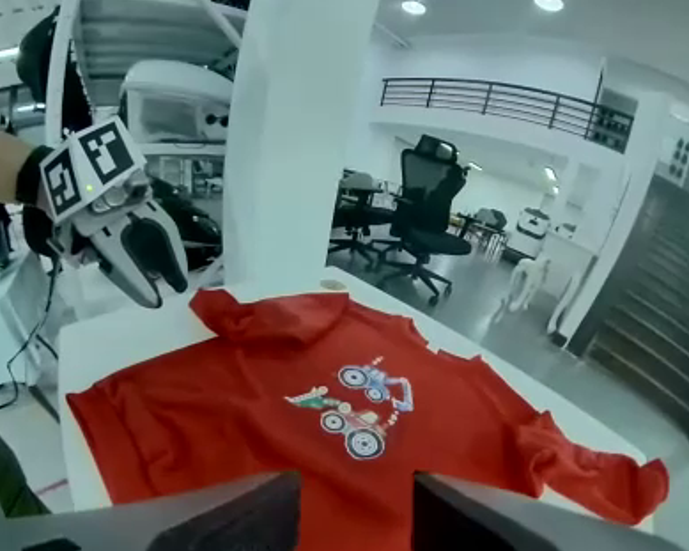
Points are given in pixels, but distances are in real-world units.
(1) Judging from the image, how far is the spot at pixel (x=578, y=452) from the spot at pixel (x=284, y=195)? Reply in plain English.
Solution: About 775 mm apart.
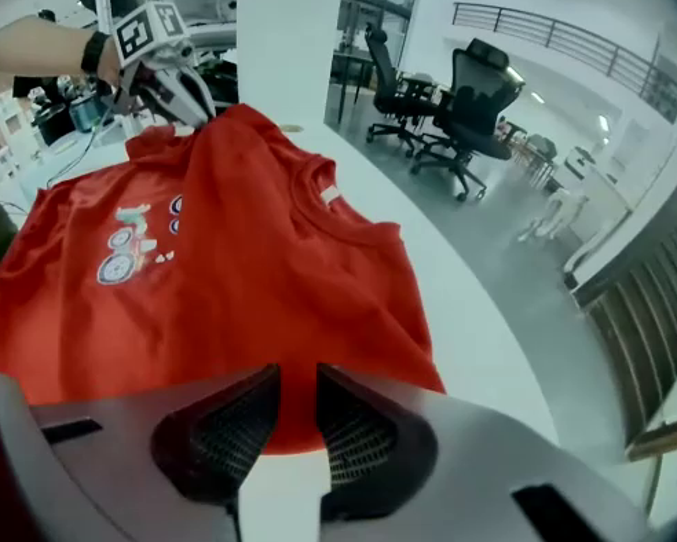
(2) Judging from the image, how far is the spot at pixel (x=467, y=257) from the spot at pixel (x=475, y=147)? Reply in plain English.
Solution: About 741 mm apart.
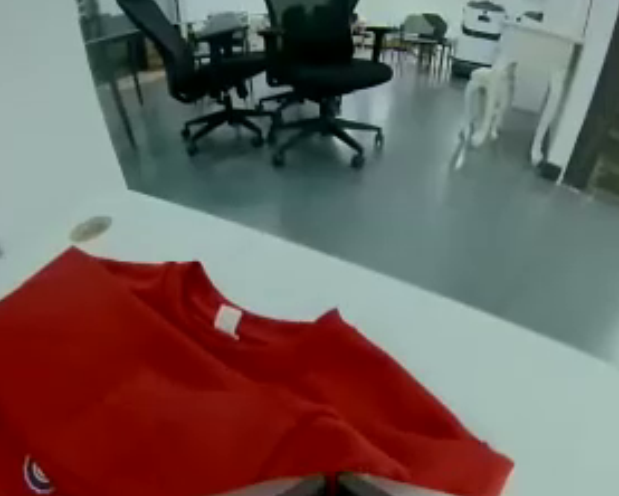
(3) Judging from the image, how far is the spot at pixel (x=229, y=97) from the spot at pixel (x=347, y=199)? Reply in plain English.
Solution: About 1150 mm apart.
